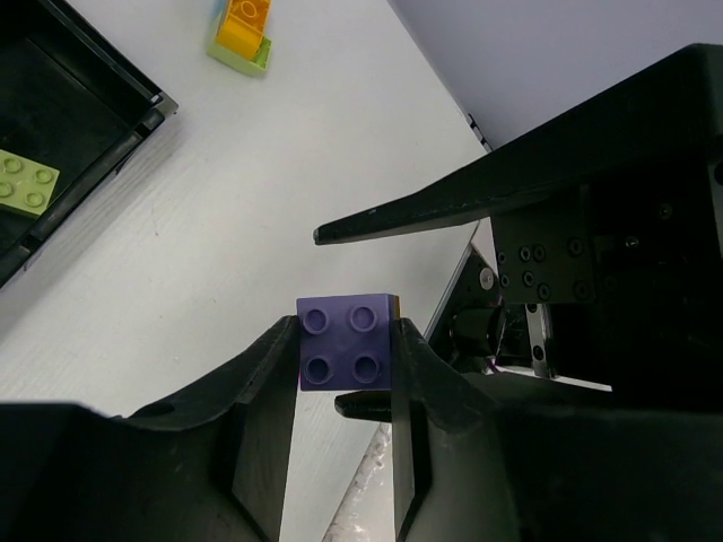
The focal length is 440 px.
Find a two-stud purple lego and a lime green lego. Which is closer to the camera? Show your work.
Two-stud purple lego: pixel (345, 328), depth ≈ 14.6 cm
Lime green lego: pixel (28, 181), depth ≈ 26.9 cm
Compare the depths: 14.6 < 26.9
Closer: two-stud purple lego
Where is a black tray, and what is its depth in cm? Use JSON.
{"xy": [79, 107], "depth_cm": 30.6}
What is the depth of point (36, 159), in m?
0.29
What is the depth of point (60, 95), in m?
0.30
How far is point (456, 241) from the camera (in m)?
0.56
